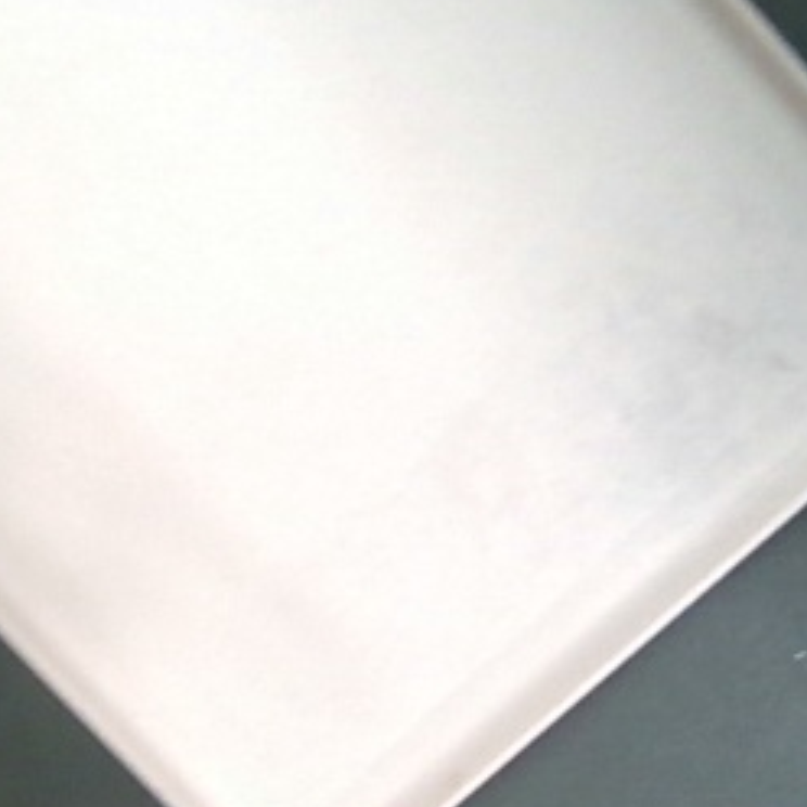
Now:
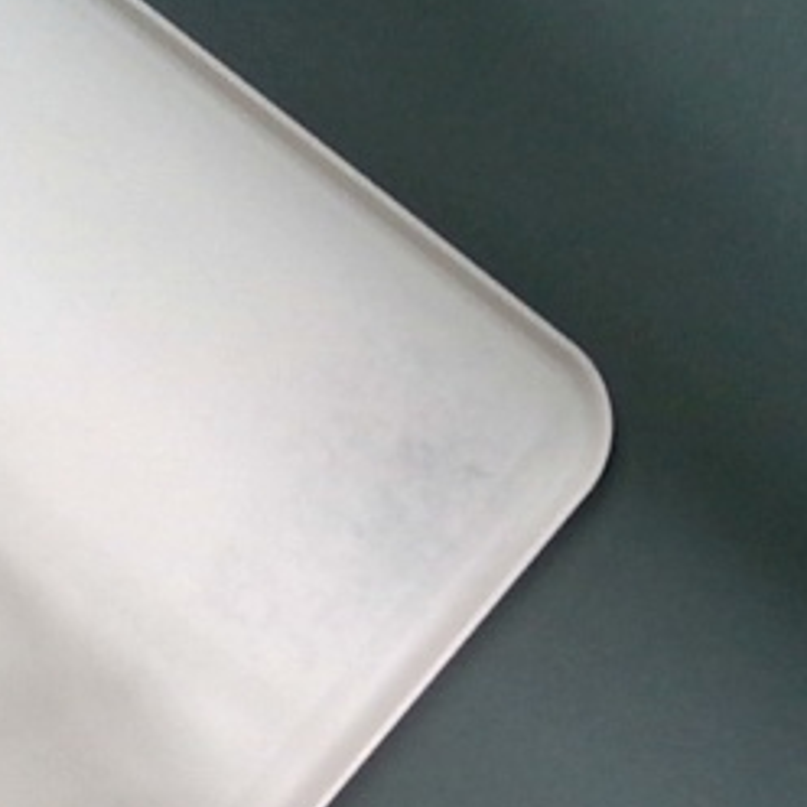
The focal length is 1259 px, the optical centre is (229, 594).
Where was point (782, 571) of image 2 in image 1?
out of view
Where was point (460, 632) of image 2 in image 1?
[729, 549]
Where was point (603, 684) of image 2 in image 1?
out of view
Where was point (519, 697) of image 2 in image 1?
[783, 634]
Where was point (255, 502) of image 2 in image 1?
[511, 362]
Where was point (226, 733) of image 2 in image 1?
[432, 631]
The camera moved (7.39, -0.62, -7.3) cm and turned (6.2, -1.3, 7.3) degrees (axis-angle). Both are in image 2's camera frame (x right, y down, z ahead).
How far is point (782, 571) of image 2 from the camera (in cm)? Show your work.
In image 1: out of view, so can't triangulate
Estimated depth ≈ 42.6 cm
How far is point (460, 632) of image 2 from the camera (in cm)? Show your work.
In image 1: (729, 549)
Lens distortion: small
With the camera's turn undone = (729, 549) rotated by (-6.2, 1.3, -7.3) degrees = (761, 620)
Disparity in x = 761 − 460 = 301 px
Pixels from centre = 761 − 229 = 532 px
Depth = (focal length × move right − pixels from centre × move ahead) / disparity = (1259 × 7.39 − 532 × (-7.3)) / 301 = (9304.01 − (-3883.6)) / 301 = 13187.61 / 301 = 43.8 cm
